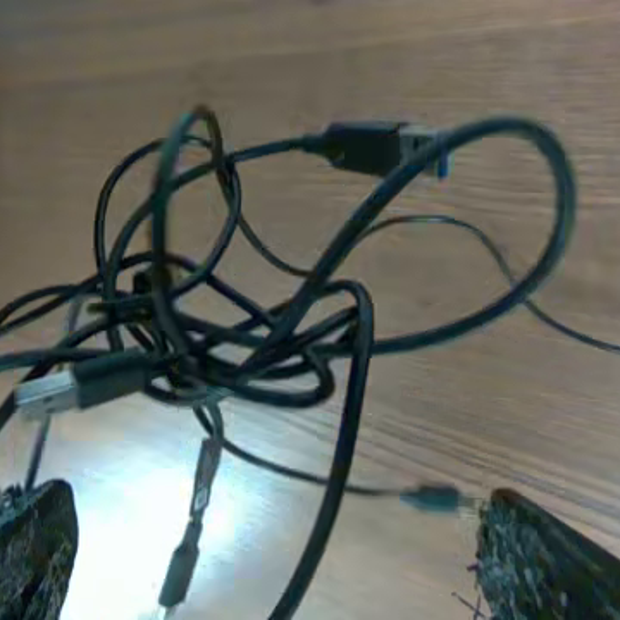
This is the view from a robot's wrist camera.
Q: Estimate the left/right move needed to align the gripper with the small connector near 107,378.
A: Left by 4.6 centimeters.
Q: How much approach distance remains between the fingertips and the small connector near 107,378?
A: About 5.2 centimeters.
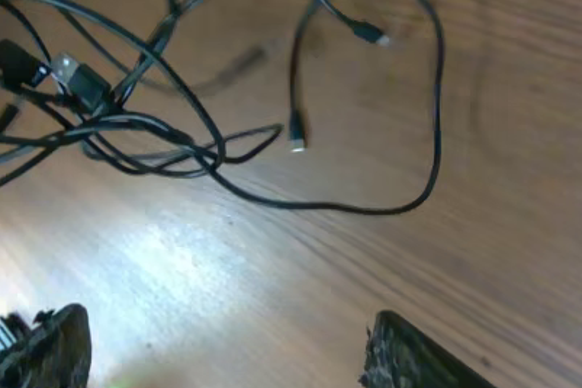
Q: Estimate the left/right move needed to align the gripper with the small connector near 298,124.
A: Right by 4.4 centimeters.
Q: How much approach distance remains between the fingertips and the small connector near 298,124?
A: About 24.6 centimeters.
